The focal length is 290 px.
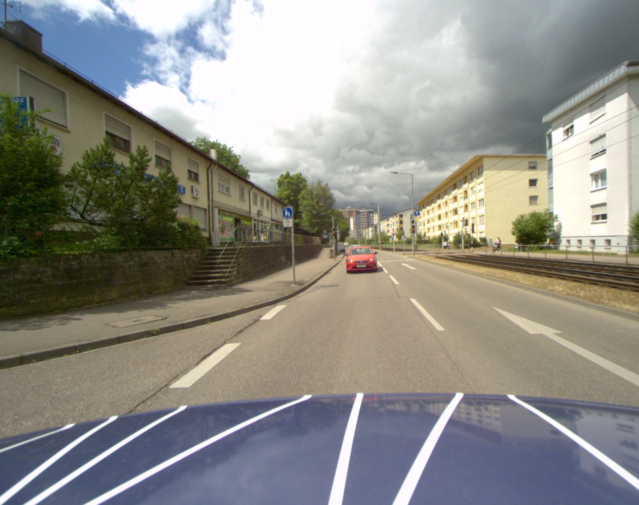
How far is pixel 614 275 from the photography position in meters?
10.9

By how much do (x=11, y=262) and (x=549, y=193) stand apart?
37122mm

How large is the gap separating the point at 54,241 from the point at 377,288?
907 centimetres

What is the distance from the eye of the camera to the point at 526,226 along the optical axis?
91.6ft

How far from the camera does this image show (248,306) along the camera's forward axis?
8170 mm

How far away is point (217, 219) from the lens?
2304cm

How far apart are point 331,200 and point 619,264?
38160mm

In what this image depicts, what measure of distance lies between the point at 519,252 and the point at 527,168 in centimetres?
2288

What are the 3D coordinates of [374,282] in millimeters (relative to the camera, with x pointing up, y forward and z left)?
(-1308, 12485, -2436)

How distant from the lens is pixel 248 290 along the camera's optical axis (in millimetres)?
11408

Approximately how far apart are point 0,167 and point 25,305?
2.87m

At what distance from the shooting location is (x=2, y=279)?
681 centimetres

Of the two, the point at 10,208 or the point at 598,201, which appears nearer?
the point at 10,208

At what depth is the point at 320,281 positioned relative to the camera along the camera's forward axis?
1425 cm

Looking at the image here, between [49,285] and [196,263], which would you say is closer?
[49,285]

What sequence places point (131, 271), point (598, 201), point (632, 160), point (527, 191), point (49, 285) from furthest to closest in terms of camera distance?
point (527, 191) → point (598, 201) → point (632, 160) → point (131, 271) → point (49, 285)

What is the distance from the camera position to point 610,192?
1876 centimetres

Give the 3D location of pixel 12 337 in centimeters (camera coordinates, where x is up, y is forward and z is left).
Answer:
(-145, 594, 520)

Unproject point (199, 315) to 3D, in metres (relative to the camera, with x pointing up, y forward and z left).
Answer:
(-1.45, 7.27, 2.67)

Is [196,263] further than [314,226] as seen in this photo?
No

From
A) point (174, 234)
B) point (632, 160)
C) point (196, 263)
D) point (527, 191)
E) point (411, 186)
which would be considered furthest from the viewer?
point (527, 191)

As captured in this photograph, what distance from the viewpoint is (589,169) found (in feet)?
69.0

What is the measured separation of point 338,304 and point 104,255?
6.23 m
